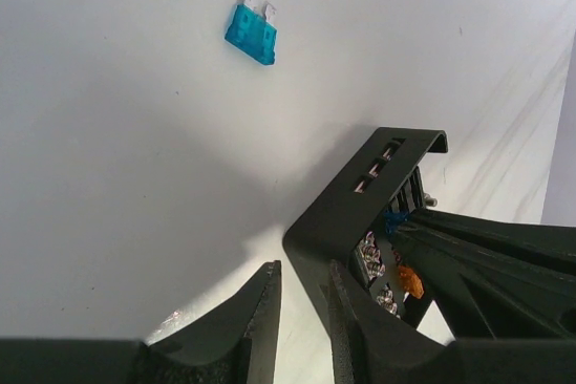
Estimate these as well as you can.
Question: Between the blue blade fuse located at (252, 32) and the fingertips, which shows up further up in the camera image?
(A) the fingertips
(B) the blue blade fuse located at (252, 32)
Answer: B

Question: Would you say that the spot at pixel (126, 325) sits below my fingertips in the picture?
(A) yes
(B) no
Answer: A

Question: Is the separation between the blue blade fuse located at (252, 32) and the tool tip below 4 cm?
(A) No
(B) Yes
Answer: A

